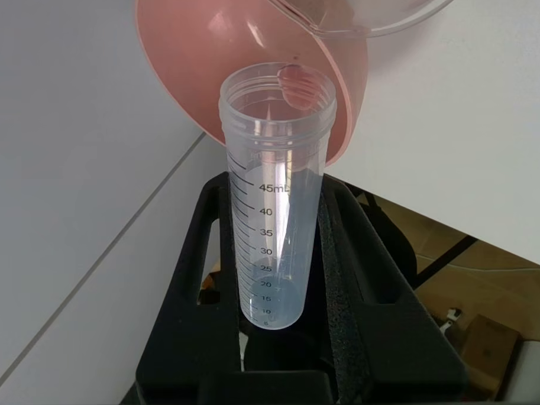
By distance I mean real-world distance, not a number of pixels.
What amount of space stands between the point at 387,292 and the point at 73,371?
1.497 ft

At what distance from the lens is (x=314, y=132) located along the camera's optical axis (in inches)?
3.99

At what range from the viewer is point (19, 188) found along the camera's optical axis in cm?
27.8

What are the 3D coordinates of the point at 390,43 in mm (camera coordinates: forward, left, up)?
(243, -75, 100)

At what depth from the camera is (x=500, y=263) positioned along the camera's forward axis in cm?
176.3

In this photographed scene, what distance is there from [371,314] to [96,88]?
30.1 centimetres

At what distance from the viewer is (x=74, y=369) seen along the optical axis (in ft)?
1.39

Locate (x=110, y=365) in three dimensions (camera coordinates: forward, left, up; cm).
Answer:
(51.1, 21.9, -22.5)

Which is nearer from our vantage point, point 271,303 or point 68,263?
point 271,303

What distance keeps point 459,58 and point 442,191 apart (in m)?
0.13

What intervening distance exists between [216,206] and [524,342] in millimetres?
2468

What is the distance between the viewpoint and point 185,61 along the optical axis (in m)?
0.27

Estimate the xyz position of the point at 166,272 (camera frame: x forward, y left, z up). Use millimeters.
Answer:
(546, 151, -102)

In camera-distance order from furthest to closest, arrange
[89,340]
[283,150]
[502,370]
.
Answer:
[502,370] > [89,340] > [283,150]

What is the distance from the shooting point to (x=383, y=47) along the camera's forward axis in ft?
0.81

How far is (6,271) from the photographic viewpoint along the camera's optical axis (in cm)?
29.6

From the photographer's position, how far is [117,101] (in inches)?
12.84

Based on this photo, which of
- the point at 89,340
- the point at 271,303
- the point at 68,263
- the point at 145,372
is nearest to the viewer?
the point at 145,372

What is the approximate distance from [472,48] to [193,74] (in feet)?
0.59

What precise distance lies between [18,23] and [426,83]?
26.5cm

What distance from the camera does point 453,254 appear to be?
66.73 inches

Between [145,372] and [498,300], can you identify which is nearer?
[145,372]

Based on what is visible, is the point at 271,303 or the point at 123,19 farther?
the point at 123,19
